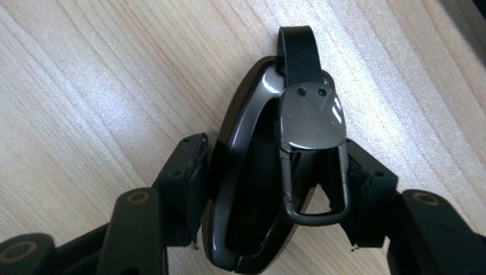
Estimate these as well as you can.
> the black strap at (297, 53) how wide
It's about 12 mm across.
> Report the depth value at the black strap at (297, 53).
Around 74 mm.
